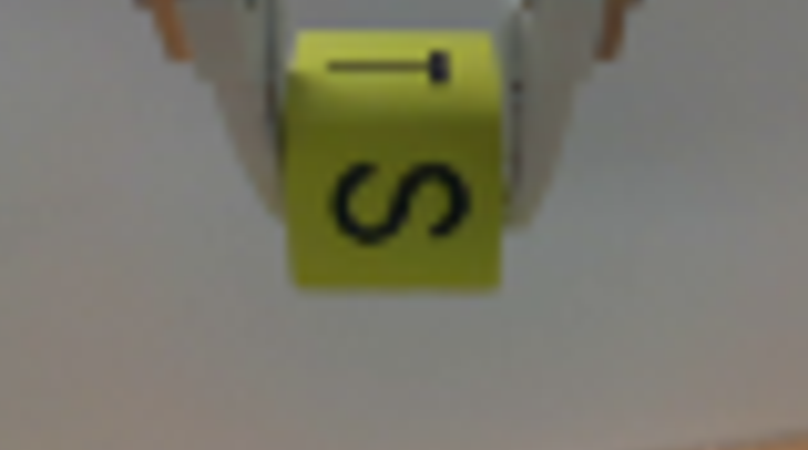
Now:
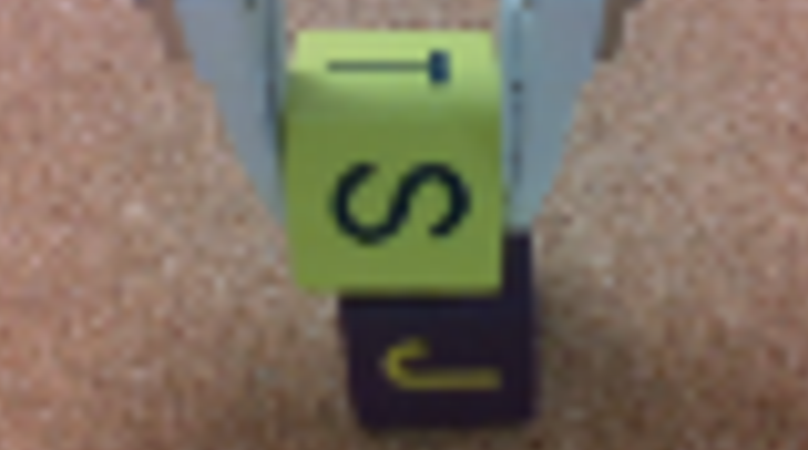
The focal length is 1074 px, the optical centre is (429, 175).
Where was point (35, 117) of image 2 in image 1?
out of view
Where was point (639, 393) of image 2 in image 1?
out of view
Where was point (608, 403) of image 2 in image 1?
out of view
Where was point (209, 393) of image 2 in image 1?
out of view
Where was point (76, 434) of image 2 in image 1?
out of view
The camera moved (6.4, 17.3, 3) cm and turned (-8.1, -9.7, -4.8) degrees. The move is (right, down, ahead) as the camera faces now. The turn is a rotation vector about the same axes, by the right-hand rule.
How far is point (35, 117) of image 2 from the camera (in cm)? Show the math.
Match in image 1: out of view, so can't triangulate
Depth ≈ 29.1 cm
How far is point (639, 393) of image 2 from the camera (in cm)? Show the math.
Match in image 1: out of view, so can't triangulate
Depth ≈ 21.6 cm
